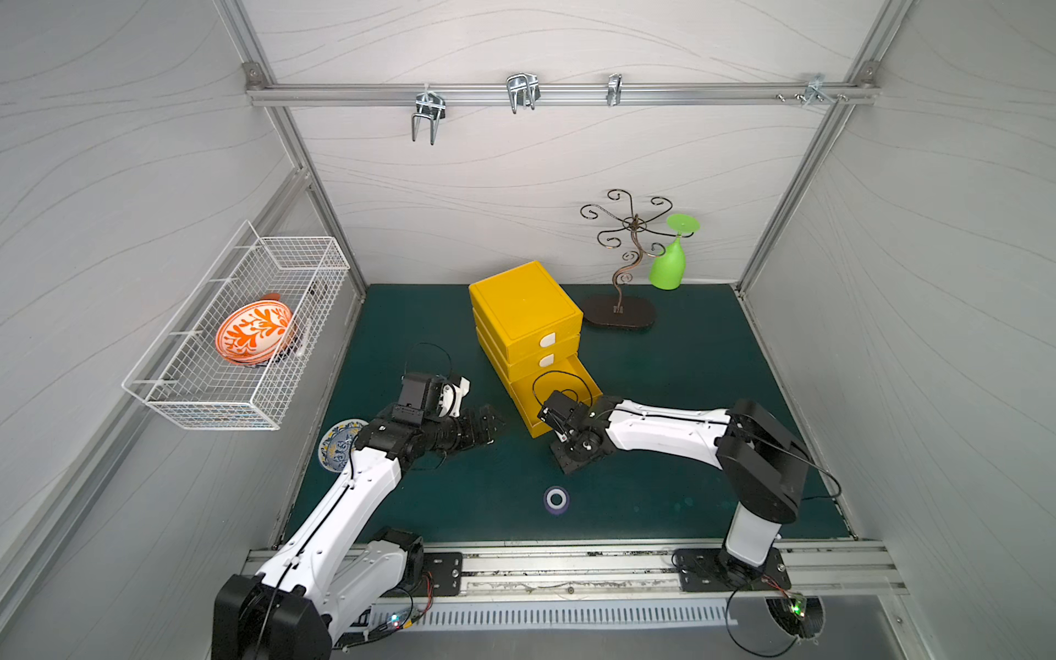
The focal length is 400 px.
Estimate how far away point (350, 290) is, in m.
1.235
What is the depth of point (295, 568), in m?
0.416
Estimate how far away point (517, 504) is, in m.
0.834
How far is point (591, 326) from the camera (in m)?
1.145
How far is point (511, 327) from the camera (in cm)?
85.2
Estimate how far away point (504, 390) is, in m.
1.006
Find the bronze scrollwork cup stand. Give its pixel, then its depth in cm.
(615, 311), 115.8 cm
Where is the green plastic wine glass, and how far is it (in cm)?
(666, 270), 97.6 cm
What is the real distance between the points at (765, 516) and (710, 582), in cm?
35.8
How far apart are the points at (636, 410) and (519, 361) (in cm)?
34.1
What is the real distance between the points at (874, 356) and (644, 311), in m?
0.525
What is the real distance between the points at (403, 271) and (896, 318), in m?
1.185
